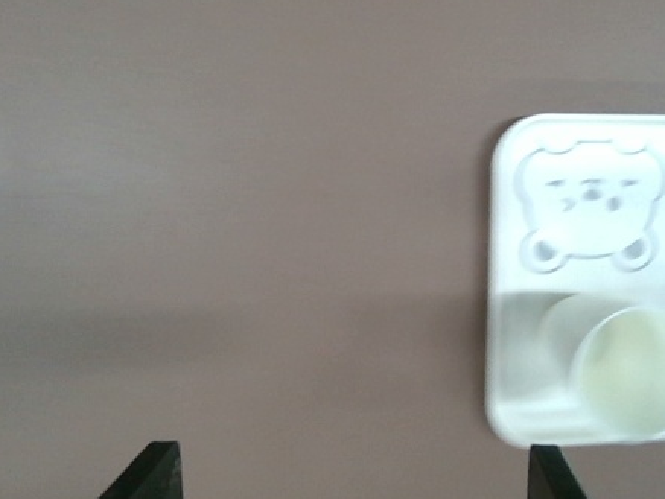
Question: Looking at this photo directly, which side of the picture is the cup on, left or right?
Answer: right

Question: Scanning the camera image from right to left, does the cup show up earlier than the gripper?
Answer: yes

